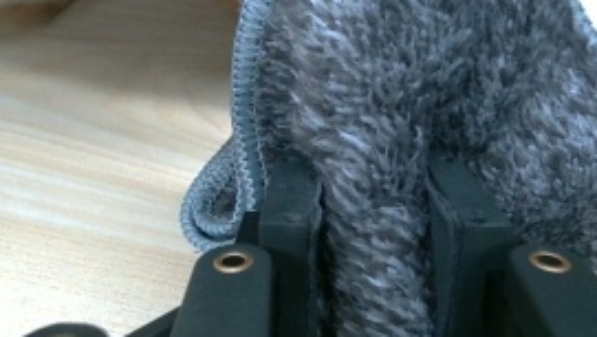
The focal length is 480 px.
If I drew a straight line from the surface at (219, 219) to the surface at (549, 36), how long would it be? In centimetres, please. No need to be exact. 8cm
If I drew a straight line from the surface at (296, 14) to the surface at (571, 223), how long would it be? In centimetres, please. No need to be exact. 7cm
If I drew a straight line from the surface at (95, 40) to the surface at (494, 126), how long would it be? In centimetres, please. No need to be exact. 18cm
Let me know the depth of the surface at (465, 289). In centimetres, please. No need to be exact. 8cm
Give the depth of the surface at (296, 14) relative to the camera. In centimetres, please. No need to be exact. 8cm
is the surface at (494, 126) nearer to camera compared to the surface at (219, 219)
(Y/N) Y
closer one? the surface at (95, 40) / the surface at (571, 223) the surface at (571, 223)
